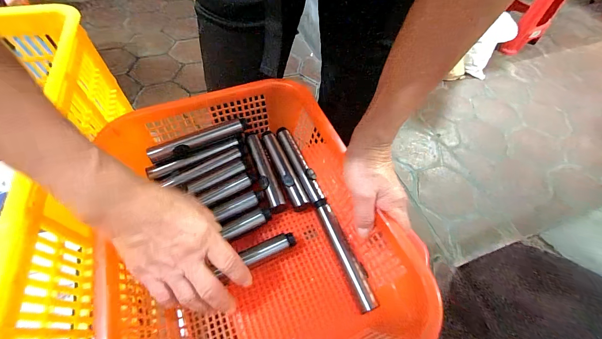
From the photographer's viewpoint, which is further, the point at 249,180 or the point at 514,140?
the point at 514,140

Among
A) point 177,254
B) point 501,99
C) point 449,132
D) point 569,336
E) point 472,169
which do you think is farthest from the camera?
point 501,99

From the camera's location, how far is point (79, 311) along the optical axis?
0.277m

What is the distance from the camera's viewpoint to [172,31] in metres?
1.476

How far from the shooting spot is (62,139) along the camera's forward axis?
0.198 metres

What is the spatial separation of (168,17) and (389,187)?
172.0cm

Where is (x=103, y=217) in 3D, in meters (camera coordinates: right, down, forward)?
(-0.165, 0.040, 0.214)

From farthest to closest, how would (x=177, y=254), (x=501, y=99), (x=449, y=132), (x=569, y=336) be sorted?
(x=501, y=99)
(x=449, y=132)
(x=569, y=336)
(x=177, y=254)

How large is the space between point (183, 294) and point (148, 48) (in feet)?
5.110

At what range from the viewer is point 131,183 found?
0.751 feet

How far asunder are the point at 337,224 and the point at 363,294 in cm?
9.2

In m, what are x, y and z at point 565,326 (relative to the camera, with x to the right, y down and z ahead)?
(0.577, 0.342, 0.561)

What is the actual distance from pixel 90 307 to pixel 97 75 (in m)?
0.360

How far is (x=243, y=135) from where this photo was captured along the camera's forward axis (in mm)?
442

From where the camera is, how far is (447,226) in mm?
913

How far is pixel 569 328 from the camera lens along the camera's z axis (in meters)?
0.557

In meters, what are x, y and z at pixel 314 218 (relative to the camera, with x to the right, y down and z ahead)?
(0.020, 0.072, 0.380)

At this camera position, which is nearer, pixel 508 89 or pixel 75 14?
pixel 75 14

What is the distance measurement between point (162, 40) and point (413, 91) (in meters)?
1.618

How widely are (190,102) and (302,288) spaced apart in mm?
303

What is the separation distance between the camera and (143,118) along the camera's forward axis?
1.196 ft

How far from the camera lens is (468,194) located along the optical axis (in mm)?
976

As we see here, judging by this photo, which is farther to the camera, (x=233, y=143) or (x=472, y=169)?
(x=472, y=169)
